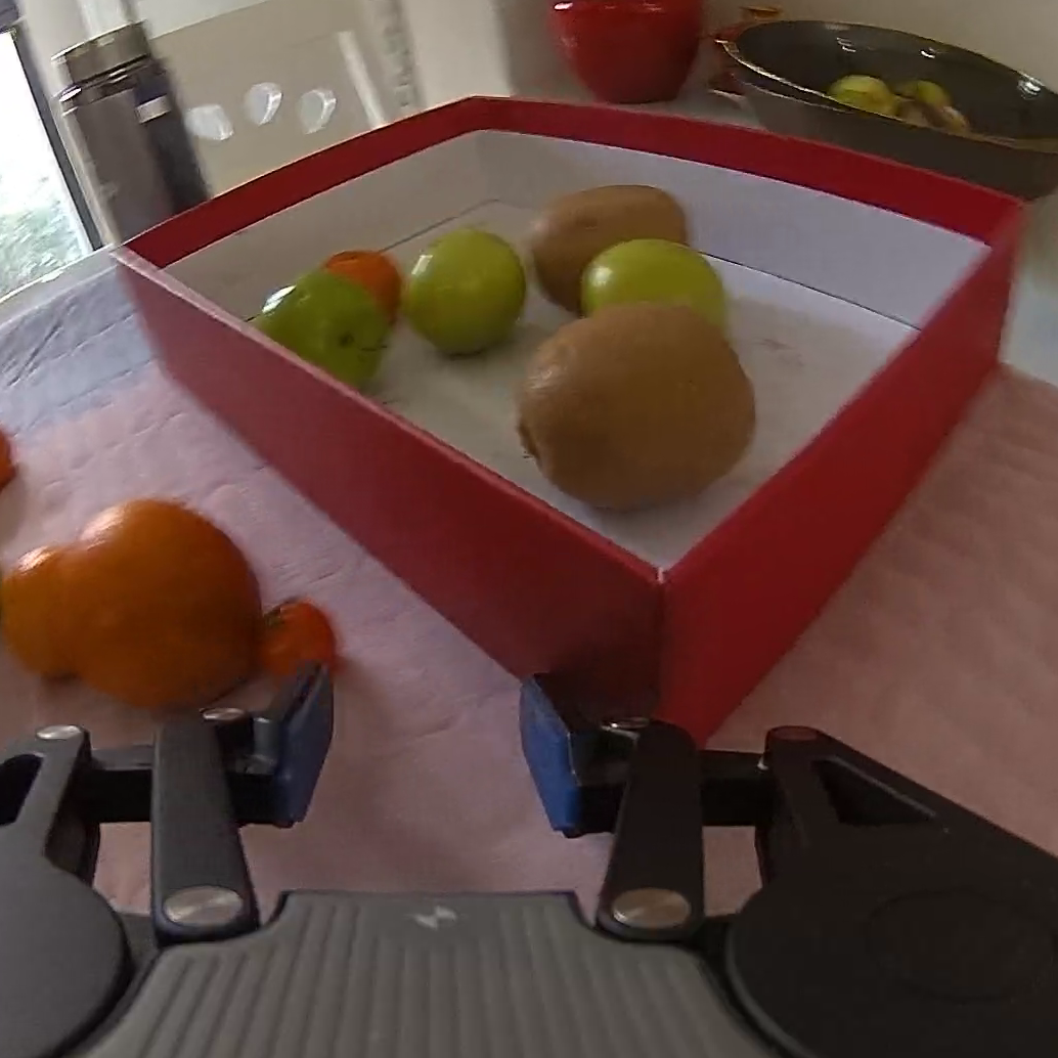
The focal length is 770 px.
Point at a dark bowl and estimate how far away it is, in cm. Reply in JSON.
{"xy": [1004, 114], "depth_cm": 38.8}
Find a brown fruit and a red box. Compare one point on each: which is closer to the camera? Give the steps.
Brown fruit: pixel (634, 400), depth ≈ 18.9 cm
Red box: pixel (879, 271), depth ≈ 25.2 cm
Compare the depths: 18.9 < 25.2
Answer: brown fruit
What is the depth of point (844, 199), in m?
0.250
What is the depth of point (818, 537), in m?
0.146
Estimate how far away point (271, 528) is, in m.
0.244
